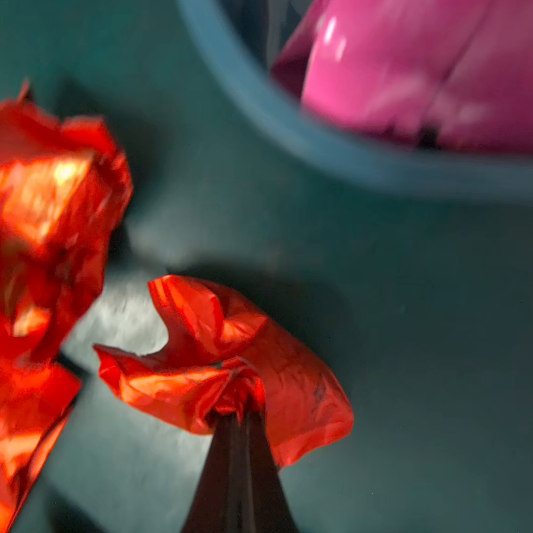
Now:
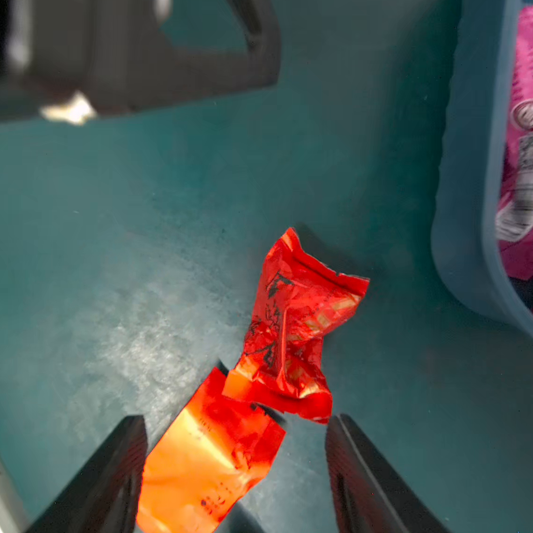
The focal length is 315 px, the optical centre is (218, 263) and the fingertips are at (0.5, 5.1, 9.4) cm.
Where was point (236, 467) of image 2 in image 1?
out of view
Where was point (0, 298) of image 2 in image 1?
out of view
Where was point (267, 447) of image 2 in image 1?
[46, 407]
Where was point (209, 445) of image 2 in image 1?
out of view
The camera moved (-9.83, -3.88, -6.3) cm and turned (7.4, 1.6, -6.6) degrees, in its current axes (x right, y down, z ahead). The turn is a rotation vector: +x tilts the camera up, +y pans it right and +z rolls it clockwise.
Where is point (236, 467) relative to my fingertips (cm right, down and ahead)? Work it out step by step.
In image 1: out of view, so can't triangulate
Depth ≈ 17.1 cm
Right of the camera ≈ 1.0 cm
Down from the camera ≈ 10.4 cm
Offset = (right, down, depth) − fingertips = (1.0, 10.4, 17.1) − (0.5, 5.1, 9.4) = (0.5, 5.3, 7.7) cm
Would the fingertips close on that exact spot? no
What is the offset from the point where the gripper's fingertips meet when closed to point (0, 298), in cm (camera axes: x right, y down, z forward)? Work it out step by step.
In image 1: out of view, so can't triangulate
Depth ≈ 21.3 cm
Right of the camera = (x − centre x) × depth ÷ focal length = (0 − 218) × 21.3 ÷ 315 = -14.7 cm
Down from the camera = (y − centre y) × depth ÷ focal length = (298 − 263) × 21.3 ÷ 315 = 2.4 cm
Offset = (right, down, depth) − fingertips = (-14.7, 2.4, 21.3) − (0.5, 5.1, 9.4) = (-15.2, -2.7, 11.9) cm
Would the fingertips close on that exact spot? no
